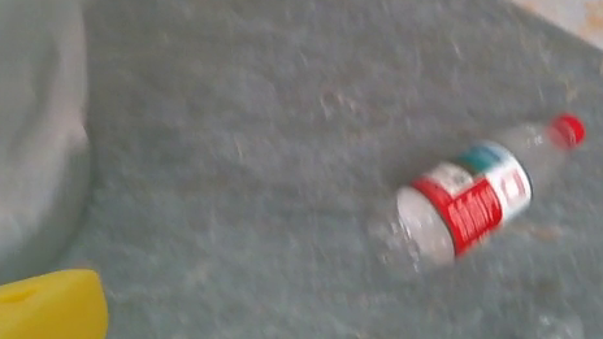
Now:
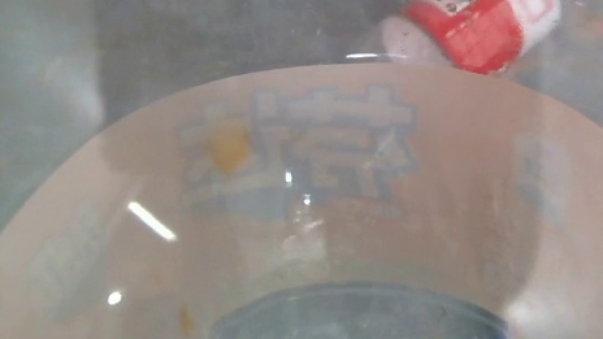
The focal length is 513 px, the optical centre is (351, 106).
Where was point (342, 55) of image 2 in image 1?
[364, 209]
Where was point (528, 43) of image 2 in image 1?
[505, 217]
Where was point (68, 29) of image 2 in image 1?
[160, 168]
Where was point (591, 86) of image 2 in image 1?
[549, 250]
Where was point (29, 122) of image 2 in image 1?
[123, 241]
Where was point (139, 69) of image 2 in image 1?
[211, 206]
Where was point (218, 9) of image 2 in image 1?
[275, 164]
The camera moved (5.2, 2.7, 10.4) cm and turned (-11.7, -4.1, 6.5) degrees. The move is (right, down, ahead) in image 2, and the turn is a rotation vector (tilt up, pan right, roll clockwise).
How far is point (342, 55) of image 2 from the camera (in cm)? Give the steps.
In image 1: (364, 209)
Lens distortion: small
With the camera's turn undone = (364, 209) rotated by (11.7, 4.1, -6.5) degrees = (406, 99)
Shift in x = 406 - 342 = 64 px
Pixels from centre = 406 - 351 = 55 px
Depth = (focal length * move right - pixels from centre * move ahead) / shift = (513 * 5.2 - 55 * 10.4) / 64 = (2667.6 - 572) / 64 = 2095.6 / 64 = 32.7 cm
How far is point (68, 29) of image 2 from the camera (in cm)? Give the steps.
In image 1: (160, 168)
Lens distortion: small
With the camera's turn undone = (160, 168) rotated by (11.7, 4.1, -6.5) degrees = (204, 81)
Shift in x = 204 - 68 = 136 px
Pixels from centre = 204 - 351 = -147 px
Depth = (focal length * move right - pixels from centre * move ahead) / shift = (513 * 5.2 - (-147) * 10.4) / 136 = (2667.6 - (-1528.8)) / 136 = 4196.4 / 136 = 30.9 cm
